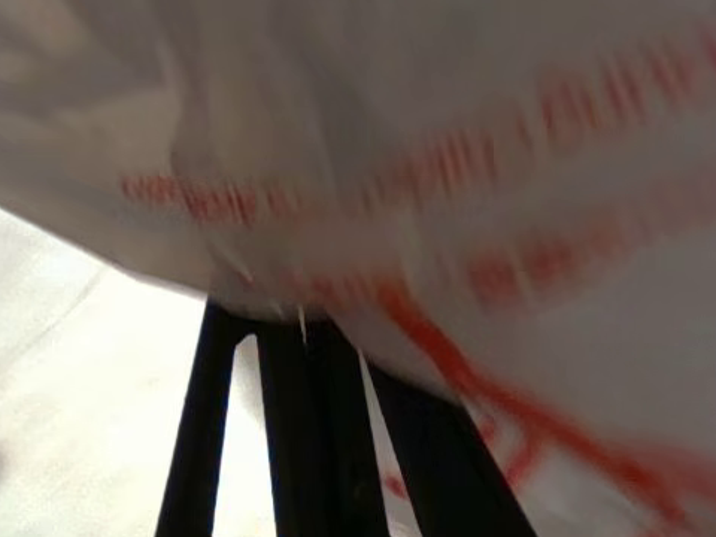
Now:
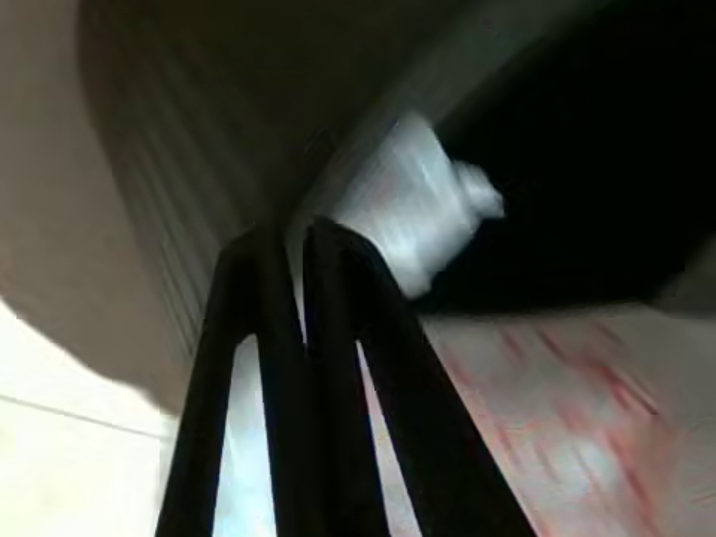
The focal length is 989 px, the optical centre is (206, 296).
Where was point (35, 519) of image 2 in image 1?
[134, 395]
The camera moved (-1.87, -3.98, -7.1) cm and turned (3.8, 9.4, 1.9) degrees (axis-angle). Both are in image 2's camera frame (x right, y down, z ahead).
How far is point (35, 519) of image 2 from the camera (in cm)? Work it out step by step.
Same point in image 1: (134, 395)
Lens distortion: small
Without the rotation = (134, 395) rotated by (-3.8, -9.4, -1.9) degrees = (-29, 471)
Shift in x = -29 - 35 = -64 px
Pixels from centre = -29 - 206 = -235 px
Depth = (focal length · move right - pixels from centre · move ahead) / shift = (989 · (-1.87) - (-235) · (-7.1)) / (-64) = (-1849.43 - 1668.5) / (-64) = -3517.93 / (-64) = 55.0 cm
